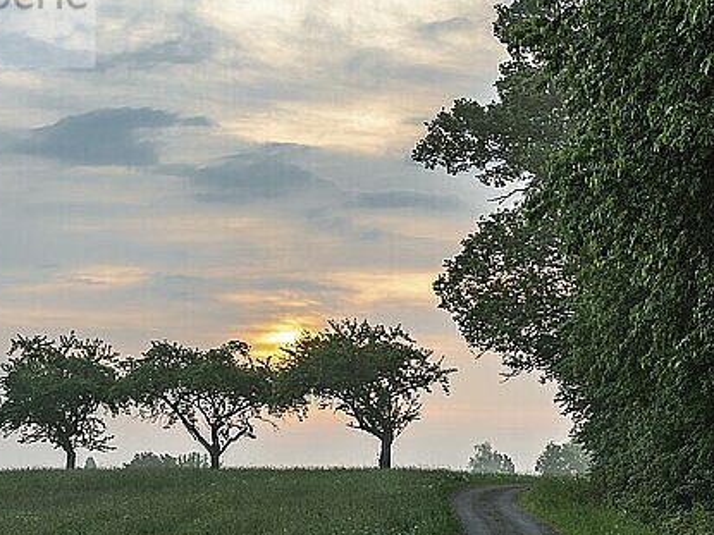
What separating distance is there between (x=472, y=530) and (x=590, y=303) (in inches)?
406

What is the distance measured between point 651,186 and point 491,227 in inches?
1003

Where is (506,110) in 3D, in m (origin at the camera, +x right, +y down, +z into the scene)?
(6.62, -6.92, 44.36)

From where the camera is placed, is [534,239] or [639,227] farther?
[534,239]

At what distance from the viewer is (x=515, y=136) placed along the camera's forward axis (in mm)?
44555

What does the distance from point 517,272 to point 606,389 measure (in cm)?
1043

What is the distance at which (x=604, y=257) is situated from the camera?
21.6m

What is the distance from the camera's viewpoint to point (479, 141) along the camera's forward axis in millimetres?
45766

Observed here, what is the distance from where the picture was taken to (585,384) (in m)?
37.9

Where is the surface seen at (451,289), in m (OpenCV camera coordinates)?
(4.30, 1.02, 45.38)

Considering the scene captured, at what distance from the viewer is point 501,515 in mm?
37821

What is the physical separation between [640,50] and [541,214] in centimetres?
480

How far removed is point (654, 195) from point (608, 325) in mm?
7056

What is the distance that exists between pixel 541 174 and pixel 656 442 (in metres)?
12.6

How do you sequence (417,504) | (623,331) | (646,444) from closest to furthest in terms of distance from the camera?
(623,331) → (646,444) → (417,504)

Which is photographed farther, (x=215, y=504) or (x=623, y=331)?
(x=215, y=504)

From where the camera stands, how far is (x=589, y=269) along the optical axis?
2306cm

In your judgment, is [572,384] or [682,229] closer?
[682,229]

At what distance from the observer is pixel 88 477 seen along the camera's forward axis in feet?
209

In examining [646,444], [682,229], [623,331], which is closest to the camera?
[682,229]

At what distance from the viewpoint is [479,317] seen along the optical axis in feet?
144

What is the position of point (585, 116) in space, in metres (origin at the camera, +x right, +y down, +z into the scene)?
(4.61, -3.05, 20.21)

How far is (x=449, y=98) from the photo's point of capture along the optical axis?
156 ft
